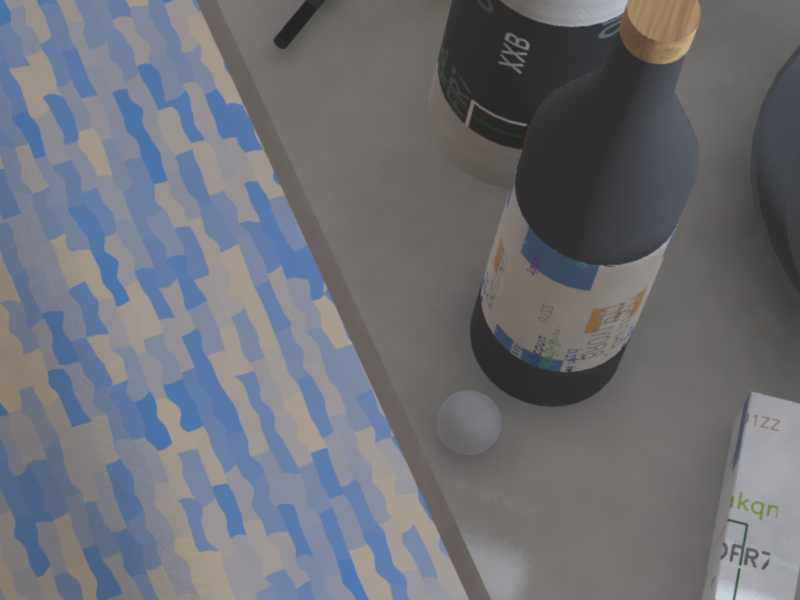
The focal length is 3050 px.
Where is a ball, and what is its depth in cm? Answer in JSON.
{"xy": [469, 422], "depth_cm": 143.4}
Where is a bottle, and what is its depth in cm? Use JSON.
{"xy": [590, 215], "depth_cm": 130.7}
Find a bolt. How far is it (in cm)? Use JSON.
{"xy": [297, 23], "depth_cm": 154.4}
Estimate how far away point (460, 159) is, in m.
1.522
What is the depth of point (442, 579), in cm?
226.9
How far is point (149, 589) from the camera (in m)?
2.239
